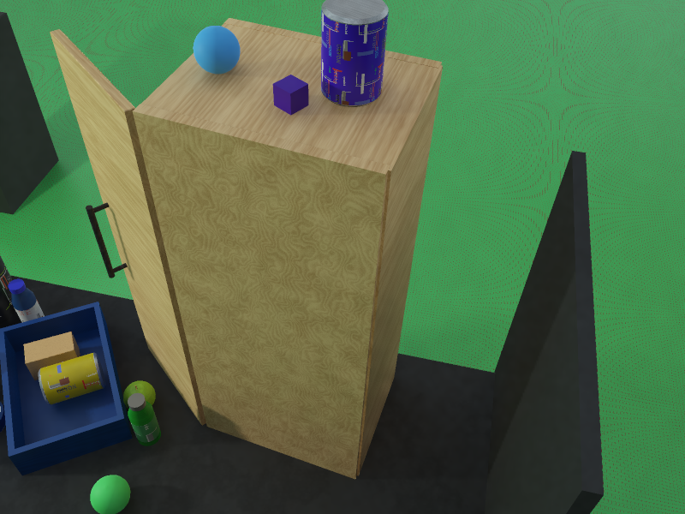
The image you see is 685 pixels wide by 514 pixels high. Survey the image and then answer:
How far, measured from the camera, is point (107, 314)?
1468mm

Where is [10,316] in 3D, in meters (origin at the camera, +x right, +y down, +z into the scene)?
(-0.709, 0.127, 1.404)

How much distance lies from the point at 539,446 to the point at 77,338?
1.01m

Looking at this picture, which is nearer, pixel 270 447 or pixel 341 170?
pixel 341 170

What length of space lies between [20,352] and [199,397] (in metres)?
0.45

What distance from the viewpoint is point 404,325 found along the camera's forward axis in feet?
7.99

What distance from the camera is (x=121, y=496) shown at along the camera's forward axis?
1132 millimetres

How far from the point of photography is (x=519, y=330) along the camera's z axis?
3.849 feet

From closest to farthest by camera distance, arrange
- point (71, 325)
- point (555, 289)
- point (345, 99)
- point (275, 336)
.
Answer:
point (345, 99), point (555, 289), point (275, 336), point (71, 325)

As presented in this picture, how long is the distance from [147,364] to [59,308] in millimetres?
269

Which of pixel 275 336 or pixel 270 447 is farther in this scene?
pixel 270 447

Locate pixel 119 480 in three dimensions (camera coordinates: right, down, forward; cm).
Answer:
(-38.9, 38.9, 114.7)

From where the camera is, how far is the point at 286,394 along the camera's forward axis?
109.1 centimetres

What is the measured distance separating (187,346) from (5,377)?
0.43m

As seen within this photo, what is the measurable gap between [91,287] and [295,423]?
163.6 cm

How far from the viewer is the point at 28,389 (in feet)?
4.36

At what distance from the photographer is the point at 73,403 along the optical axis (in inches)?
51.51

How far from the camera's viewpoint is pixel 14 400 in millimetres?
1259

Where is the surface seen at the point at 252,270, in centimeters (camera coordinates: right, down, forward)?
(-12.2, 1.8, 89.0)

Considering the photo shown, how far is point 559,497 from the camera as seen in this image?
2.278 ft

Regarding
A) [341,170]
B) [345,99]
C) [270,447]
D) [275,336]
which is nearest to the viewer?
[341,170]

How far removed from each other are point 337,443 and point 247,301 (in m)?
0.35

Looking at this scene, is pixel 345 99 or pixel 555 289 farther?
pixel 555 289
